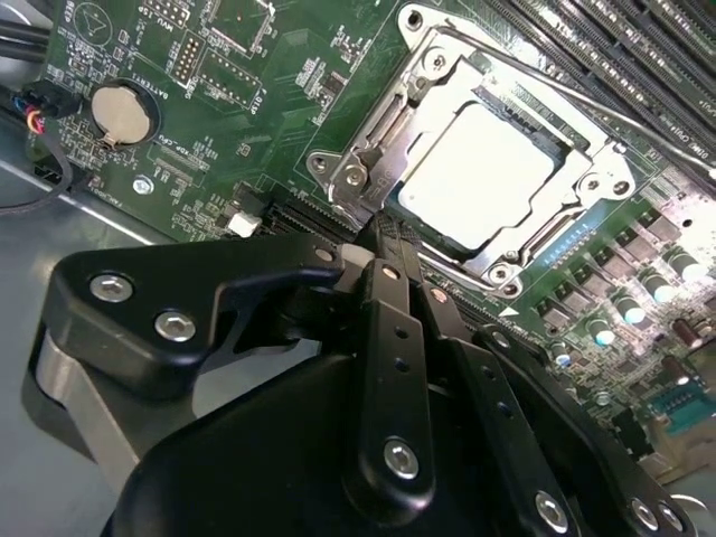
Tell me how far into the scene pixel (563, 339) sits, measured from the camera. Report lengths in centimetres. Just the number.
19.8
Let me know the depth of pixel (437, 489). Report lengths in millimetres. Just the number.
68
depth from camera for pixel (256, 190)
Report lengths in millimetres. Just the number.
168
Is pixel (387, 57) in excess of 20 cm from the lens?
Nope.
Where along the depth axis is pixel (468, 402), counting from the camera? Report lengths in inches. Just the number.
3.3
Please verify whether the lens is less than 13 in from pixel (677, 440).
Yep.
